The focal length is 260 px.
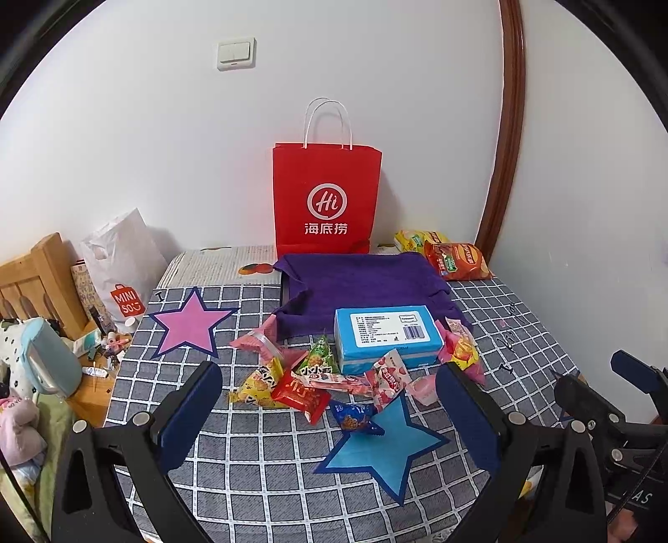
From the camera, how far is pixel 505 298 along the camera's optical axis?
0.552 meters

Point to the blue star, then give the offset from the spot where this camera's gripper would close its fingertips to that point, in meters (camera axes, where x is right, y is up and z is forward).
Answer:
(376,451), offset (0.058, -0.163, 0.136)

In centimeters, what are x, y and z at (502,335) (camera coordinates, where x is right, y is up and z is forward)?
(35.9, -9.3, 44.0)

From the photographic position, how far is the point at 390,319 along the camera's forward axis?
385mm

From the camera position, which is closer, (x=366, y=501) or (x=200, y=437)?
(x=366, y=501)

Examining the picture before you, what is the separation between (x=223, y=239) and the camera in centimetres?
65.0

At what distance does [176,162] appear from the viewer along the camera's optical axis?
499 millimetres

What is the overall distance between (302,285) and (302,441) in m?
0.295

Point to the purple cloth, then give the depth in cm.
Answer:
(359,288), 53.7 cm

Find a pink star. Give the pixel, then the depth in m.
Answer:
(188,324), 0.422 m

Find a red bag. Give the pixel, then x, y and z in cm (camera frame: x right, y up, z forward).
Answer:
(327, 201), at (-0.5, 19.0, 52.6)

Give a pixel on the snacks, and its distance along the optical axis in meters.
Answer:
(334,380), 0.323 meters

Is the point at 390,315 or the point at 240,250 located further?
the point at 240,250

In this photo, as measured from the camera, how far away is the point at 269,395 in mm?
298

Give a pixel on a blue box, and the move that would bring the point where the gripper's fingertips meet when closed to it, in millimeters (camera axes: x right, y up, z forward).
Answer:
(386, 336), offset (82, -32, 229)

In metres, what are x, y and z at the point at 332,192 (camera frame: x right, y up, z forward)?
(0.005, 0.205, 0.515)

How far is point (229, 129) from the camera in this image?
486 millimetres

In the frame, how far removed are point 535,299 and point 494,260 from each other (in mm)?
228

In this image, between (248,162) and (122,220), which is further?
(248,162)

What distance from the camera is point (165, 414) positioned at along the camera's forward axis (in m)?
0.065

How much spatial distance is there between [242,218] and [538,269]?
34.26 inches

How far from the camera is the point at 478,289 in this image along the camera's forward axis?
0.574m

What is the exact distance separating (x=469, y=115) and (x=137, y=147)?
0.919 meters
